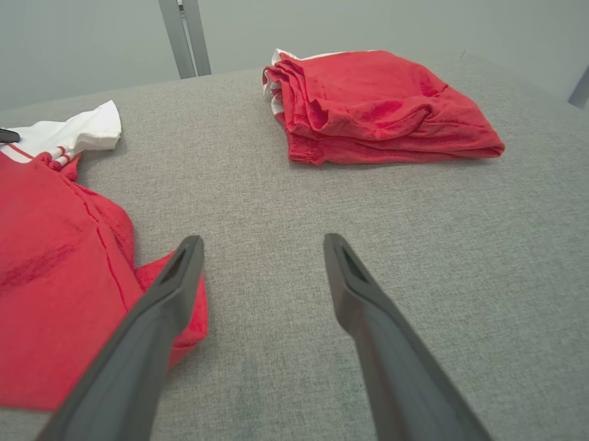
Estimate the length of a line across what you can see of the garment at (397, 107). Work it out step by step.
Actual size ≈ 16.9 cm
Opposite edges: (271, 107), (478, 108)
Apparent size = √((478 - 271)² + (108 - 107)²) = 207 px
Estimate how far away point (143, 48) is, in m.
0.658
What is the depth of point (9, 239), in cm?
18.0
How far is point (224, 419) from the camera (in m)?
0.146
